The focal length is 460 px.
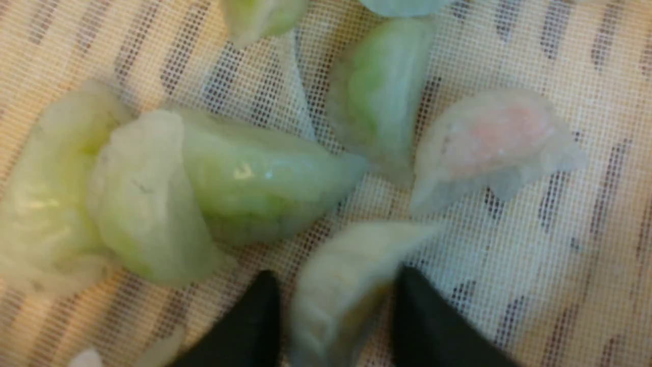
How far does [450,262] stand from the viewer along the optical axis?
4.95 inches

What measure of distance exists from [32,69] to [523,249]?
0.142 metres

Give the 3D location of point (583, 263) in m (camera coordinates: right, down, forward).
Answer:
(0.070, 0.020, 0.126)

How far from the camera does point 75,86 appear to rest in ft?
0.412

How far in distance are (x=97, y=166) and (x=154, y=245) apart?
22mm

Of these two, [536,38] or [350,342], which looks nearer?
[350,342]

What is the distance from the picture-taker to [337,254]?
0.107m

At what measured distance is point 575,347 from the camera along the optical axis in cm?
12.2

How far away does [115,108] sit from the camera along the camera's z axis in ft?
0.388

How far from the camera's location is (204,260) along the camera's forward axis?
10.9 cm

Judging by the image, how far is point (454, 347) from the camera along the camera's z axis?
0.258 feet

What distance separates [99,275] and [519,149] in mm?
112

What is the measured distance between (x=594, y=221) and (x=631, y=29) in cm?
5.8

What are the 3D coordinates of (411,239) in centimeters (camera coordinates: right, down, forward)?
(2.1, 1.3, 11.4)

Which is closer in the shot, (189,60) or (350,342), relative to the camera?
(350,342)

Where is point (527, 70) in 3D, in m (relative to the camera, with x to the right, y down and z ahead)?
(0.056, -0.033, 0.130)

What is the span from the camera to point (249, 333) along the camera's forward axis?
0.275 feet

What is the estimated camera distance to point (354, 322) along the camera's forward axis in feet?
0.345

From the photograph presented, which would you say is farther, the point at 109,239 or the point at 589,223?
the point at 589,223

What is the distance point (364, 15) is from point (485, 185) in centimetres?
5.9

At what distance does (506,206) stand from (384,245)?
0.040m
